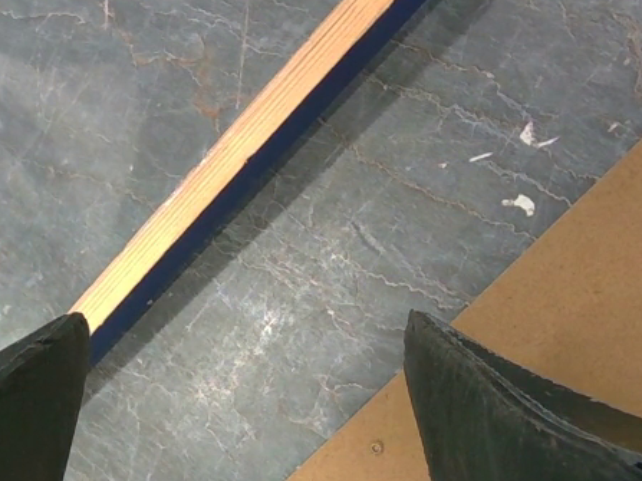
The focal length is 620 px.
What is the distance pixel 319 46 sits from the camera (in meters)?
0.219

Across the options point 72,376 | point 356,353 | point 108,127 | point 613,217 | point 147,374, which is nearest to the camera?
point 72,376

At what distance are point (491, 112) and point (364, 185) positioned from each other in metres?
0.053

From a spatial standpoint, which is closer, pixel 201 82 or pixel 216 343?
pixel 216 343

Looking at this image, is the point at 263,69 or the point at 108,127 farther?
the point at 108,127

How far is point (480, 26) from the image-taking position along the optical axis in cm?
24.1

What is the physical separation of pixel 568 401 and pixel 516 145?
0.495ft

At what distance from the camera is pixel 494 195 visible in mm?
230

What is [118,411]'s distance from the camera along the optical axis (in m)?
0.262

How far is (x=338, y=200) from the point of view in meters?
0.247

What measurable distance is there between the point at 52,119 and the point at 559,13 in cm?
22.9

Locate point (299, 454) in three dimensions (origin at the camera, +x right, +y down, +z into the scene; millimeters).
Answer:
(-9, 82, 236)

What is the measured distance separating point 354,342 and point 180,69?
0.478ft

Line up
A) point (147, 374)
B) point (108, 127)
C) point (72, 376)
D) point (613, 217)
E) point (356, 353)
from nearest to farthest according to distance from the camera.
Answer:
point (72, 376)
point (613, 217)
point (356, 353)
point (147, 374)
point (108, 127)

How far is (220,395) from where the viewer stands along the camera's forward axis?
249mm

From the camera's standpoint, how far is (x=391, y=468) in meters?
0.221

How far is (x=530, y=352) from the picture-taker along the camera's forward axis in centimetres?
21.4

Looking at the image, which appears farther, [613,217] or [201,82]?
[201,82]

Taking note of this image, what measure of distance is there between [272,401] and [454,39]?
155mm

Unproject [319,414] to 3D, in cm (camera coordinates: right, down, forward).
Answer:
(-0.1, 6.6, 23.6)

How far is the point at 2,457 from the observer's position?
92 millimetres

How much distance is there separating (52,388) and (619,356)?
172 mm

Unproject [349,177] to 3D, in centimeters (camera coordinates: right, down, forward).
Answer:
(1.0, -2.5, 24.7)
